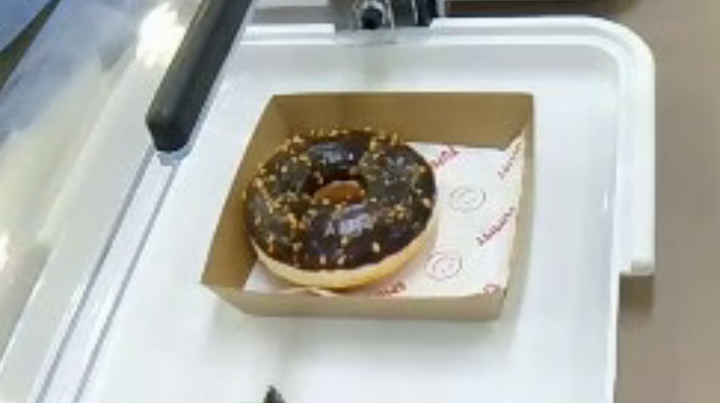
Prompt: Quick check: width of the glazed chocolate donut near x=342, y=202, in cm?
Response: 8.8 centimeters

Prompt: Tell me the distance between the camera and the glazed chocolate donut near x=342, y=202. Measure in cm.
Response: 50.5 centimeters

